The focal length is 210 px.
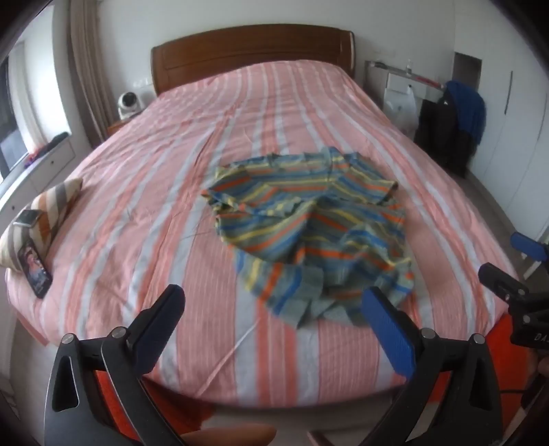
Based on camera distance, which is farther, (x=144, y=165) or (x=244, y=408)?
(x=144, y=165)

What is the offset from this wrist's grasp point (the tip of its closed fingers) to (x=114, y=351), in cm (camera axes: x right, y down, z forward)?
(-5.5, 0.9, -8.2)

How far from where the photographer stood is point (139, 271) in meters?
0.31

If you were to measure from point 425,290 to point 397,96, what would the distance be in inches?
66.27

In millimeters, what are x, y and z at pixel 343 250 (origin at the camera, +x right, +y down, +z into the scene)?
(104, 34, 297)

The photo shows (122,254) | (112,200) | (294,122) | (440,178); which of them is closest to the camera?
(122,254)

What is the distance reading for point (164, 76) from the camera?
4.589 feet

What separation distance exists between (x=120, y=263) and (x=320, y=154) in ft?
1.78

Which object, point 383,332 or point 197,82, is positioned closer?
point 383,332

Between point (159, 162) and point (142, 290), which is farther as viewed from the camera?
point (159, 162)

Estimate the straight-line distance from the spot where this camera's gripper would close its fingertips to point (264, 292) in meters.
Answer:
0.15

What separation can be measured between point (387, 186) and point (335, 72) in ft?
4.62

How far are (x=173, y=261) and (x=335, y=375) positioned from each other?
0.29m

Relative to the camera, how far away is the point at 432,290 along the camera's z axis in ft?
0.79

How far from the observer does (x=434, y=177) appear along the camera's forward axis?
0.42m

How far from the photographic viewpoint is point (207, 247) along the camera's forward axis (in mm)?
337

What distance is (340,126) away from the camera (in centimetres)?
70.9

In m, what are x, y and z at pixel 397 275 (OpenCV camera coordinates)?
(0.181, 0.069, 0.263)

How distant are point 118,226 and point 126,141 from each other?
2.870ft

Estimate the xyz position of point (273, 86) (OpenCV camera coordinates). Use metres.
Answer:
(0.002, -0.986, 1.243)

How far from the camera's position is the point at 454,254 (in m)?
0.27

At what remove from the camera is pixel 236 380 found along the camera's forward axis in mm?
209

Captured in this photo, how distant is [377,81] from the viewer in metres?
1.32

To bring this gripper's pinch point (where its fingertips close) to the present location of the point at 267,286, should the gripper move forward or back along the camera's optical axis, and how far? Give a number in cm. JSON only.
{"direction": "forward", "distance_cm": 13.7}

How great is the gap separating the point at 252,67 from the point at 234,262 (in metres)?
1.68

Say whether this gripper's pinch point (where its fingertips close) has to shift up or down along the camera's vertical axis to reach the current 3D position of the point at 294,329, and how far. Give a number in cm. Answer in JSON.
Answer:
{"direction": "down", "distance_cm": 9.1}

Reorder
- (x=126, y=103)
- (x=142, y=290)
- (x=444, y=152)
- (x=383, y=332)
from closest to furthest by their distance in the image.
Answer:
(x=383, y=332), (x=142, y=290), (x=444, y=152), (x=126, y=103)
